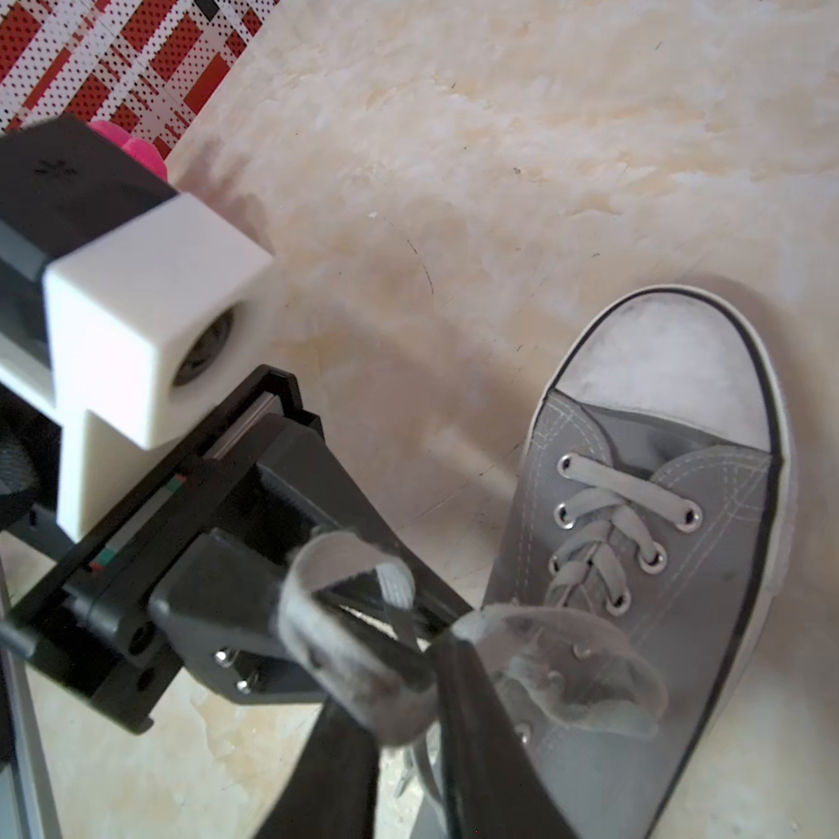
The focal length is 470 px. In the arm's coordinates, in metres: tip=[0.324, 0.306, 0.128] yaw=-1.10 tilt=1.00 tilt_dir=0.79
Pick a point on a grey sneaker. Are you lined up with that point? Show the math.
Grey sneaker: pixel (649, 526)
Spot straight below the gripper: (530, 674)
Offset right in the image ~ 0.051 m
Offset up in the image ~ 0.040 m
Image right, in the arm's axes = (cos(yaw), sin(yaw)) = (cos(-1.10), sin(-1.10)) = (0.454, -0.891)
Image up, in the arm's axes = (-sin(yaw), cos(yaw)) = (0.891, 0.454)
Move = offset right * image right + offset up * image up = 0.051 * (0.454, -0.891) + 0.040 * (0.891, 0.454) = (0.059, -0.027) m
Goal = tip + move = (0.324, 0.306) + (0.059, -0.027) = (0.383, 0.279) m
Length of the move = sqrt(0.059**2 + (-0.027)**2) = 0.065 m
Lined up (within 0.02 m)? 0.065 >= 0.02, so no
